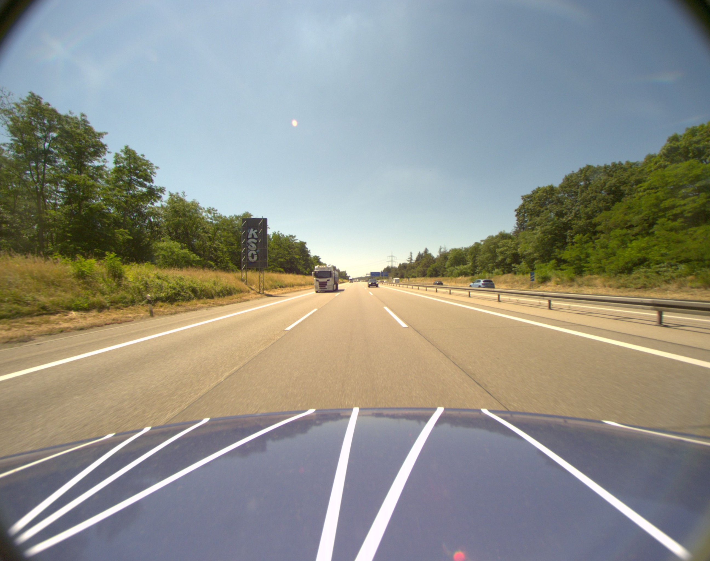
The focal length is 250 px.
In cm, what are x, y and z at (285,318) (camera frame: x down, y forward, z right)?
(160, 1122, -322)

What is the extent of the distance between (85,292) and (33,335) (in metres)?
4.35

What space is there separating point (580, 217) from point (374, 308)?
51.5 m

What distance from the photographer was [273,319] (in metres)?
11.0

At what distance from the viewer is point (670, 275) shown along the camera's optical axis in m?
23.5

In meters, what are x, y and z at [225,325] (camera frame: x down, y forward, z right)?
(1.66, 9.92, -5.21)

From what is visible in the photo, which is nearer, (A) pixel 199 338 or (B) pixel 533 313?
(A) pixel 199 338

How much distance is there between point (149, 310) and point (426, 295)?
63.8 feet

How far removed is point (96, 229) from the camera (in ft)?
82.8

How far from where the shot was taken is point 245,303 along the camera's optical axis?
20.5 metres

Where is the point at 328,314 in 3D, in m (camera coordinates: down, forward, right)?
(1.53, 12.06, -1.36)

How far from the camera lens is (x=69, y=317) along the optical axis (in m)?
10.1

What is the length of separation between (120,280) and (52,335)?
7.10 meters

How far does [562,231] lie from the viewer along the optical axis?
46965 millimetres

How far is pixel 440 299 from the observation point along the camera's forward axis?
1810 centimetres

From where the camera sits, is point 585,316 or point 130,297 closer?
point 585,316

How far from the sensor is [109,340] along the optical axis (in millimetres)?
7863

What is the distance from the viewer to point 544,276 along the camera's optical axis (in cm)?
3902

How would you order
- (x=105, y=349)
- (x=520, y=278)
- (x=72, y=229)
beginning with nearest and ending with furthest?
1. (x=105, y=349)
2. (x=72, y=229)
3. (x=520, y=278)

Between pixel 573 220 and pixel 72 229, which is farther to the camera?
pixel 573 220

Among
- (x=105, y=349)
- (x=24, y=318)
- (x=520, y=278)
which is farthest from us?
(x=520, y=278)

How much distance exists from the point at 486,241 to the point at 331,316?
73.9 metres

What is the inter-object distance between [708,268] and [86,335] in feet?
141
